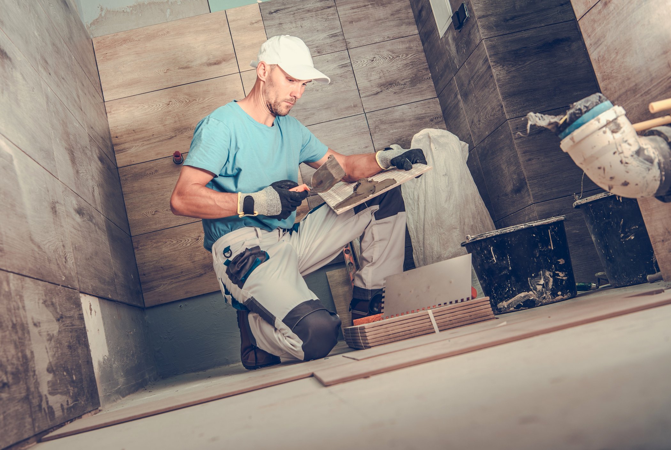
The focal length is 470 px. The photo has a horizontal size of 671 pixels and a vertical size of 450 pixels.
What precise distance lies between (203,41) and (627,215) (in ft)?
8.39

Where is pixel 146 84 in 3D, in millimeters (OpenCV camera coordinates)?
(-1175, -876, 2936)

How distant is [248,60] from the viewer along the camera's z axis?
9.75 feet

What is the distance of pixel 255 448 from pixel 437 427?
234mm

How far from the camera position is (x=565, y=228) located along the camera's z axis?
2.22m

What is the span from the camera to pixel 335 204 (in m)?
2.04

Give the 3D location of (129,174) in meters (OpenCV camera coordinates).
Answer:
(-1.24, -0.31, 2.85)

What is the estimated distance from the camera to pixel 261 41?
2.98 m

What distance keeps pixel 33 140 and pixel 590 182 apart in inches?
91.1

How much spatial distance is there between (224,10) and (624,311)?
291cm

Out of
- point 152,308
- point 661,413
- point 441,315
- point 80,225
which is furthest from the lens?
point 152,308

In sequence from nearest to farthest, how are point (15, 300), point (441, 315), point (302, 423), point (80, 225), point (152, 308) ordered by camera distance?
point (302, 423) → point (15, 300) → point (441, 315) → point (80, 225) → point (152, 308)

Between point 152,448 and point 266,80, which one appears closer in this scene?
point 152,448

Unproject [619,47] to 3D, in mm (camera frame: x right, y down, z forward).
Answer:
(791, -495, 1315)

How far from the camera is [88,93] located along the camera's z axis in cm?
254

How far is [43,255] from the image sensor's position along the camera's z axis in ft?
4.57

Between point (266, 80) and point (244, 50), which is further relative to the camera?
point (244, 50)

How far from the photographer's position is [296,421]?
0.68 metres

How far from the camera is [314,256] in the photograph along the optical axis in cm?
213

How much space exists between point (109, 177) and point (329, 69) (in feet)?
4.83

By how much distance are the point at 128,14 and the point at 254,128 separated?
5.40 ft

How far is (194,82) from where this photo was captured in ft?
9.68

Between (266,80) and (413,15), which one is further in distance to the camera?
(413,15)
